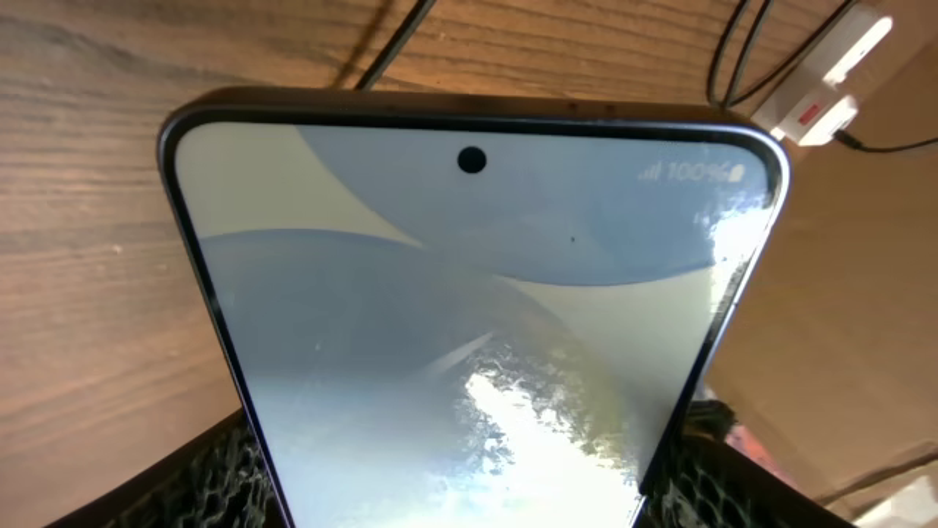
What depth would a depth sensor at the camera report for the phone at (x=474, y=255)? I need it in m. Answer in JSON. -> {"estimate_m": 0.065}
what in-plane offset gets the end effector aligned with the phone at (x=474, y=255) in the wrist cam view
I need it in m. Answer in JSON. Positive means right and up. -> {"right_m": 0.001, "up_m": 0.045}
